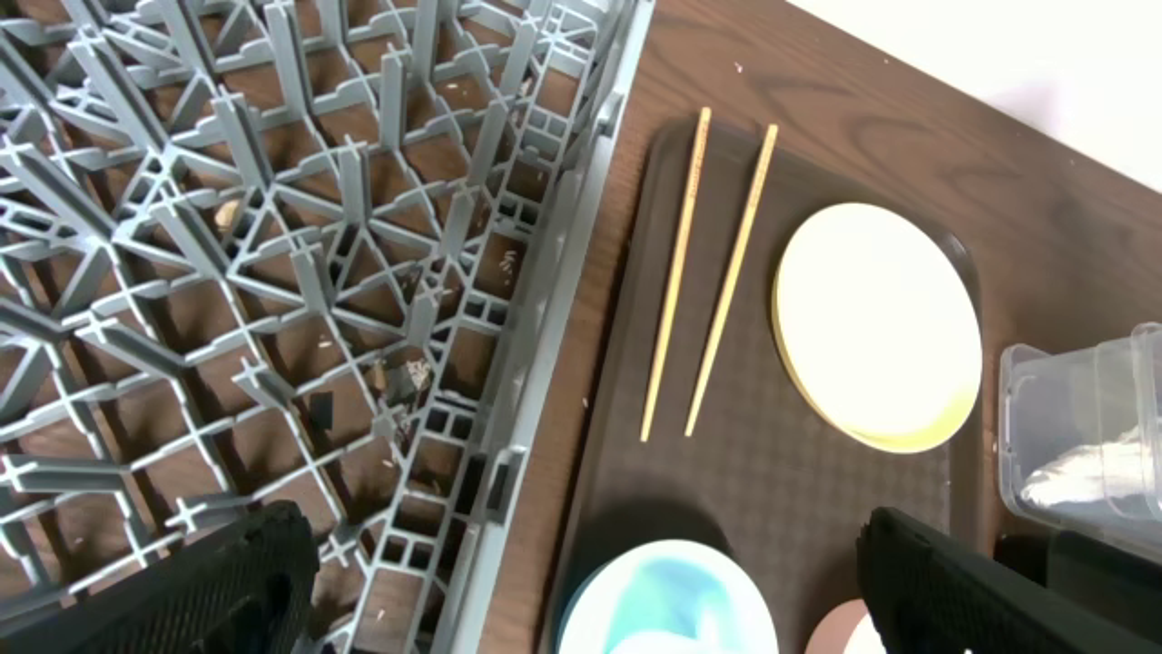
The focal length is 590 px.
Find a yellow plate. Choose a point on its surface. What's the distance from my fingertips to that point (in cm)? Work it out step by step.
Where the fingertips would meet: pixel (580, 536), depth ≈ 9.5 cm
Yellow plate: pixel (877, 333), depth ≈ 44.0 cm
Forward = object depth - fingertip depth = 44.0 - 9.5 = 34.5 cm
Right of the fingertips ≈ 22.0 cm
Down from the fingertips ≈ -2.9 cm
Straight-line distance = √(forward² + right² + down²) = √(34.5² + 22.0² + (-2.9)²) = 41.0 cm
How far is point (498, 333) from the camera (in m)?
0.338
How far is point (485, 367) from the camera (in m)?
0.337
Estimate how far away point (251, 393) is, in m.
0.276
